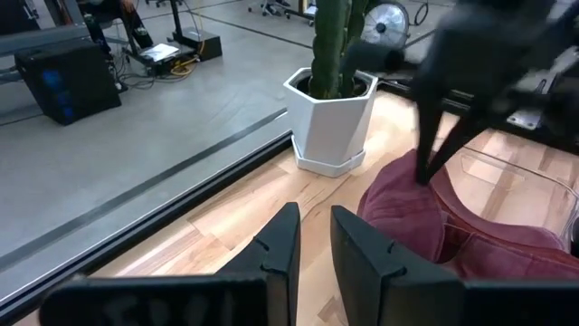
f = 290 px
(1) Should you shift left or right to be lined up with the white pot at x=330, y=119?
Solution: right
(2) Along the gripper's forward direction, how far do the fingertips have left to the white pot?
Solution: 32.4 cm
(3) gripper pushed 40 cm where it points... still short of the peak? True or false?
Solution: false
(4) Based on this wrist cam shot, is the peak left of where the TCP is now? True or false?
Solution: false
